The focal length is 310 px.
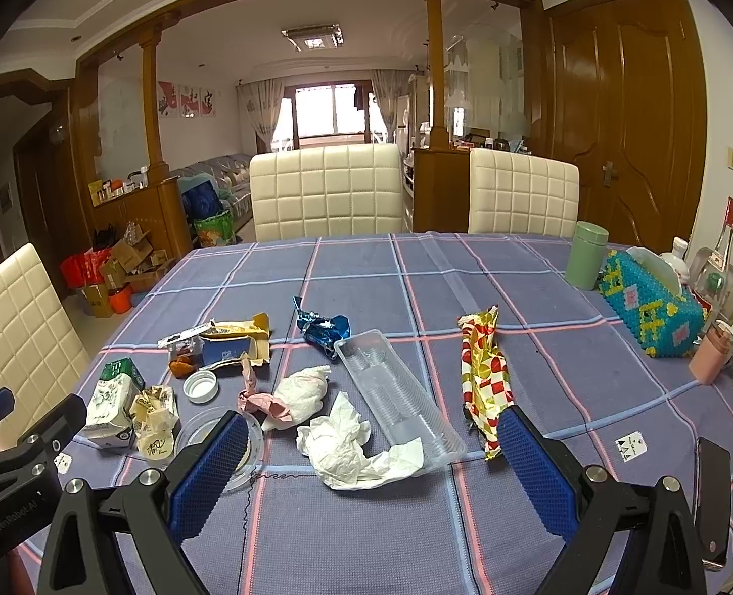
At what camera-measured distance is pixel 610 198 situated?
4.044ft

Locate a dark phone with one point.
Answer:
(713, 499)

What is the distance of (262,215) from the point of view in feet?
2.556

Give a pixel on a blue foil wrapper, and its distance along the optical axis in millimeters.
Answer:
[321,328], 330 millimeters

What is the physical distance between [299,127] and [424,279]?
598.8 cm

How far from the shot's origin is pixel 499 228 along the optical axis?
84.6cm

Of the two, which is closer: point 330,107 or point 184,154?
point 184,154

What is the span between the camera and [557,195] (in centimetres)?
79.8

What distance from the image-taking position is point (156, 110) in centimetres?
163.5

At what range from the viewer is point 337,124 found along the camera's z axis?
17.483 feet

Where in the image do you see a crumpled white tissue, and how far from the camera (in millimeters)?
[344, 444], 193 millimeters

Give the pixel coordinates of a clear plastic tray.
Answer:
(397,398)

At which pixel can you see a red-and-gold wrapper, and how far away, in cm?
(485, 378), 27.2 cm

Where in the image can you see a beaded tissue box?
[649,302]

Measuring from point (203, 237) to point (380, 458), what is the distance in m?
2.826

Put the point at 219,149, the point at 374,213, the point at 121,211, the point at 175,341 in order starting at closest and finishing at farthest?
the point at 175,341 → the point at 374,213 → the point at 121,211 → the point at 219,149

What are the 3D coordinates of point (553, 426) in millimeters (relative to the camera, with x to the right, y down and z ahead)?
(180, 120, 239)

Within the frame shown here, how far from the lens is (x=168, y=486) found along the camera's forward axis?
0.059 meters

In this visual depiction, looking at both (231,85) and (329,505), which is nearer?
(329,505)

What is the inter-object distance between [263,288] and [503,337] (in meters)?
0.372

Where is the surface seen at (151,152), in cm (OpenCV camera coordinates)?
(-162.8, -114.3, 176.4)

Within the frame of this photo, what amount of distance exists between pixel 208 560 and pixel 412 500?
0.165 m

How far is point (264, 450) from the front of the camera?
238mm
